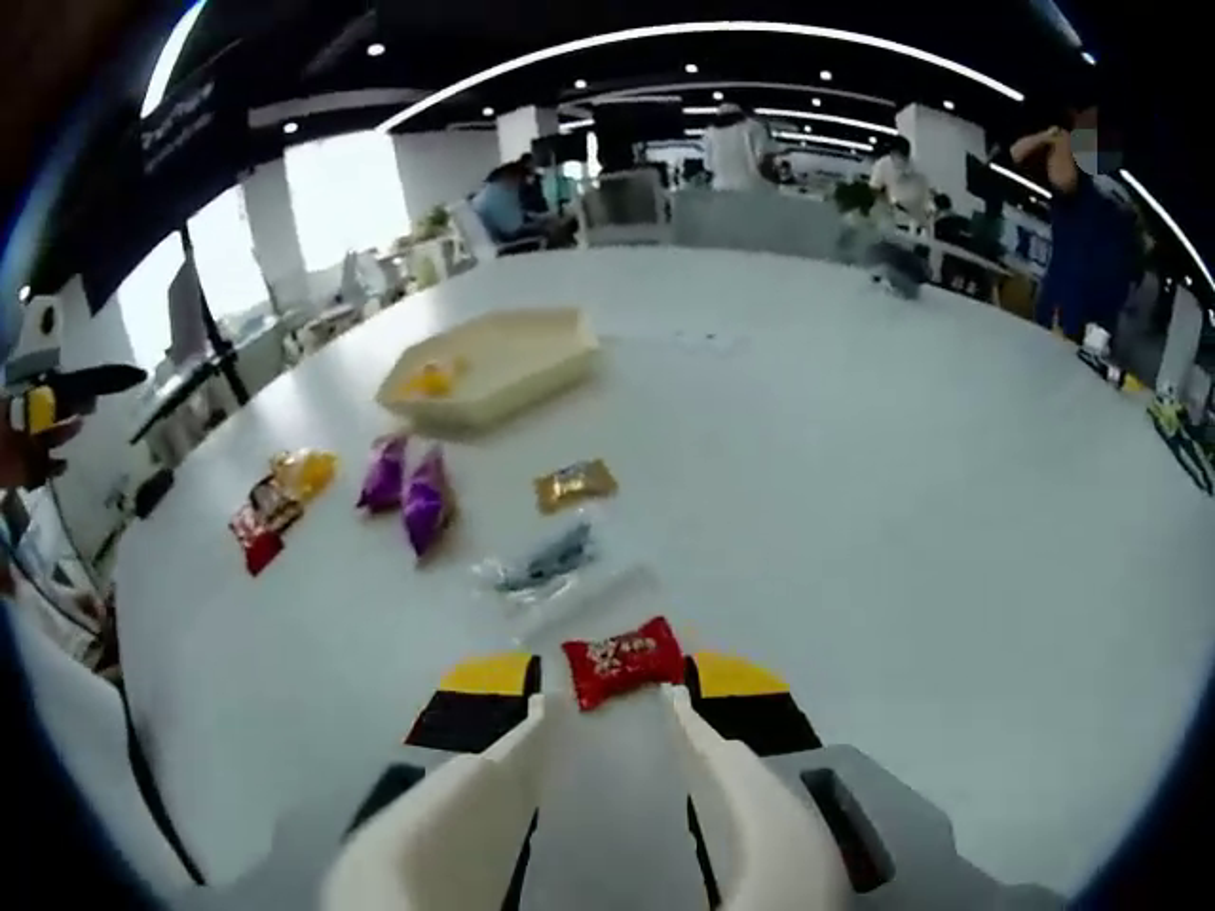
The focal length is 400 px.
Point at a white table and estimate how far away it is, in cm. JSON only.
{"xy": [912, 494], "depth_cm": 19.5}
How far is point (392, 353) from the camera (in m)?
0.47
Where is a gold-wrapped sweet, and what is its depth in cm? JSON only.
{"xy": [572, 484], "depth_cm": 22.8}
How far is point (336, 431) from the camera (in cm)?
32.8
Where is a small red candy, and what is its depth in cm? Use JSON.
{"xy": [625, 657], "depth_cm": 14.2}
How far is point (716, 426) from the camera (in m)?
0.27
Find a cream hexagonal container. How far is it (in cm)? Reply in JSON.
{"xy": [488, 365], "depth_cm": 37.0}
